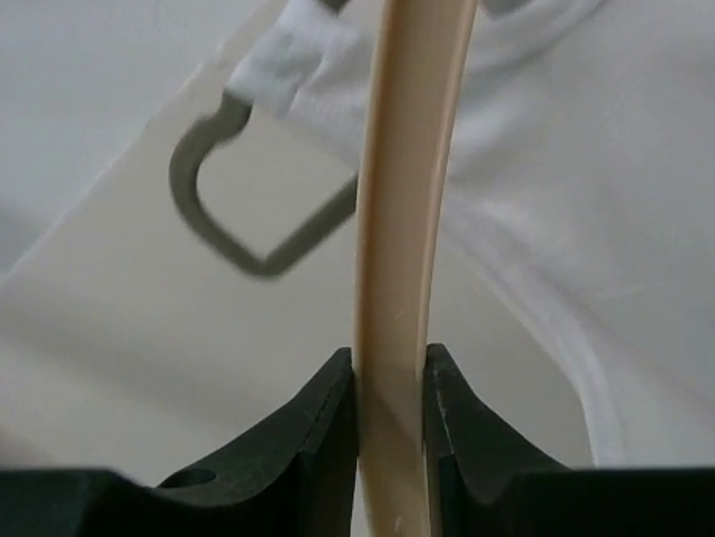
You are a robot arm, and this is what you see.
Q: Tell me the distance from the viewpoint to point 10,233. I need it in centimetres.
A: 56.0
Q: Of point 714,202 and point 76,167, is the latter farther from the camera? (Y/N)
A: Y
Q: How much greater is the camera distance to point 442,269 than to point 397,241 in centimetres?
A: 36.3
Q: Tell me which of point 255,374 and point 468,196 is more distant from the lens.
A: point 255,374
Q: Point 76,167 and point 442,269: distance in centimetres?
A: 31.5
